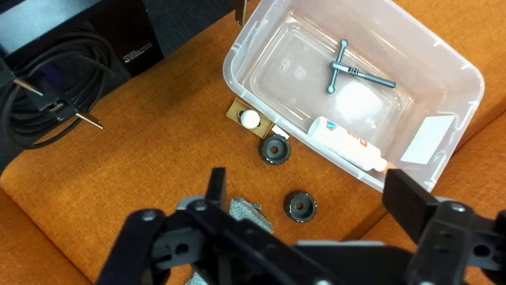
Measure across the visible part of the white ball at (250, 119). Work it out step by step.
Actual size ≈ 3.6 cm
Edges: (240, 119), (259, 119)
Size in pixels = 259 - 240 = 19 px
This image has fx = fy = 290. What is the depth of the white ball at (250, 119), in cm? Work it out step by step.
Depth = focal length * actual size / size in pixels = 290 * 3.6 / 19 = 54.9 cm
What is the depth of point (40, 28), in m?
0.252
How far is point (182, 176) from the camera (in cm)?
53.7
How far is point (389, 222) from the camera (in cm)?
57.2
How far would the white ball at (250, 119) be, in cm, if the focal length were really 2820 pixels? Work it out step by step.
Depth = focal length * actual size / size in pixels = 2820 * 3.6 / 19 = 534.3 cm
